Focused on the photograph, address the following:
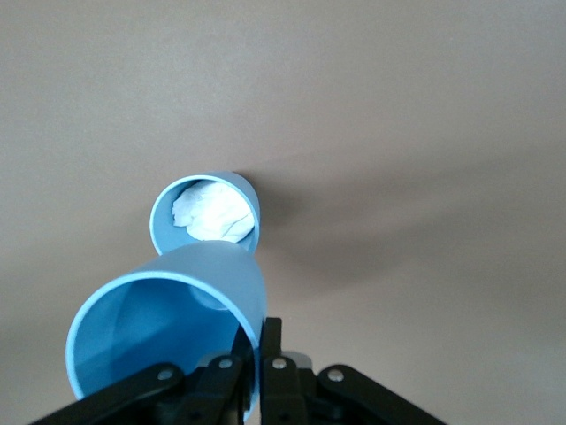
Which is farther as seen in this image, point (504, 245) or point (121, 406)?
point (504, 245)

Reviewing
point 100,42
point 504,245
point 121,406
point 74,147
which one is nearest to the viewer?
point 121,406

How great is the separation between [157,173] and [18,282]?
0.203 metres

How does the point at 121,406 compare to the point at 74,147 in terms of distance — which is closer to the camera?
the point at 121,406

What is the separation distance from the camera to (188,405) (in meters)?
0.090

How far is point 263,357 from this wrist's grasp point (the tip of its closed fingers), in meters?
0.041

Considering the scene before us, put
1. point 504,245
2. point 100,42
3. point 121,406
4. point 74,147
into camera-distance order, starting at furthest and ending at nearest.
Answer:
point 504,245
point 74,147
point 100,42
point 121,406

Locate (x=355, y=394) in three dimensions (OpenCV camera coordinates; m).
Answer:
(0.021, 0.053, 0.100)

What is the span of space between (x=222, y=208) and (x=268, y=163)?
74 mm

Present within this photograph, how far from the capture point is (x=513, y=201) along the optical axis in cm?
34.6

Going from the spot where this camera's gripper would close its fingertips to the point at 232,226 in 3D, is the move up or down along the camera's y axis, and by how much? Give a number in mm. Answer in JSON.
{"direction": "up", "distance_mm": 49}

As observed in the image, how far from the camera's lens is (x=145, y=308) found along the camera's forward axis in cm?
17.5

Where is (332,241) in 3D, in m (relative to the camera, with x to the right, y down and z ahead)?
(0.049, 0.029, 0.358)

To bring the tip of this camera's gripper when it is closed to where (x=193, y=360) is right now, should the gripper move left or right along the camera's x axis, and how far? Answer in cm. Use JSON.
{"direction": "left", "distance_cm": 3.7}

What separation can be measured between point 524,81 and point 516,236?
154mm

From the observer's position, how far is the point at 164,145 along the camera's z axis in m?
0.335

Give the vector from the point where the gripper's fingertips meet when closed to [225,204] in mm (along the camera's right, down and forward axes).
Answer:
(-40, -67, 129)

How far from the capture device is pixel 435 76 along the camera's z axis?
0.319m

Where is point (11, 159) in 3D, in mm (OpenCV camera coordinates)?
(-274, -54, 339)

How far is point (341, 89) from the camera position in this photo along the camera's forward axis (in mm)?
322

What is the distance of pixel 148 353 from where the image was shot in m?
0.165

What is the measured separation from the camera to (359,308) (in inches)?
14.79

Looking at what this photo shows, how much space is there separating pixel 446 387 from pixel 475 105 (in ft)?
1.038

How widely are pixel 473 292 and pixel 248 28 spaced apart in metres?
0.355

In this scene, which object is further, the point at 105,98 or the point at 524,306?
the point at 524,306

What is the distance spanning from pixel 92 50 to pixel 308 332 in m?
0.357

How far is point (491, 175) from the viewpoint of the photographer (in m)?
0.340
